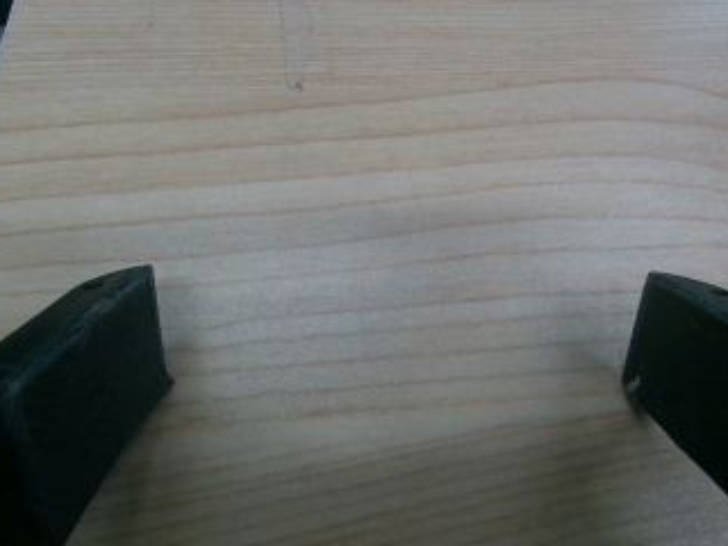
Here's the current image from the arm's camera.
Q: Estimate how far from the lens the surface at (x=62, y=51) is. [cm] Leave out the unit.
A: 13.3
Q: Estimate how far from the lens the surface at (x=255, y=487) is. [cm] Leave out the unit.
A: 8.9
Q: Estimate how far from the lens the surface at (x=7, y=192) is. [cm] Leave out the unit.
A: 11.3
Q: Estimate how far from the lens the surface at (x=492, y=321) is. [cm] Leave out the unit.
A: 10.4
Q: Estimate how far from the lens the surface at (x=513, y=358) is. [cm] Leave out the unit.
A: 10.1
